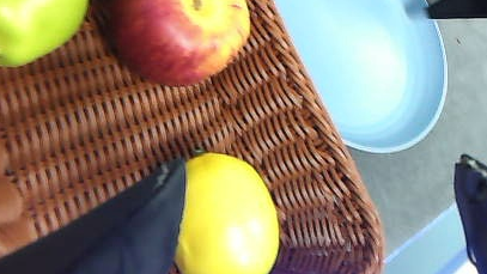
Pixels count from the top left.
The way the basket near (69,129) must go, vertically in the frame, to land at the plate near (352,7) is up.
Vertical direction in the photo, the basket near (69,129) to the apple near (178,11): up.
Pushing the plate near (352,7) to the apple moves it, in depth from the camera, closer
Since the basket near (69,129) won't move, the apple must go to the left in the image to meet it.
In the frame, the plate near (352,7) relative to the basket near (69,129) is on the right.
